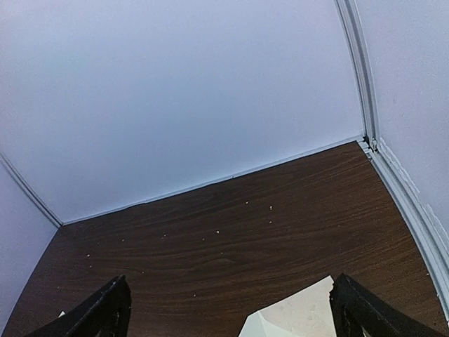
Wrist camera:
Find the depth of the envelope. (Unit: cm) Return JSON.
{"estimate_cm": 25.9}
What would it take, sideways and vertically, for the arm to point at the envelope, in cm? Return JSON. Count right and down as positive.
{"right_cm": 9.7, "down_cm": 19.5}
